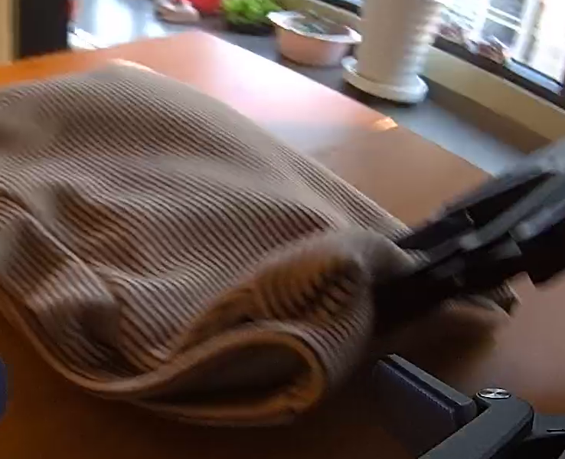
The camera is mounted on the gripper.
distance pixel <27, 48> to pixel <284, 53> (centimetres)	124
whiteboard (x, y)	Not in frame
range to the potted plant at pixel <396, 20> (centimetres)	186
pixel <503, 380> range from camera (centimetres)	27
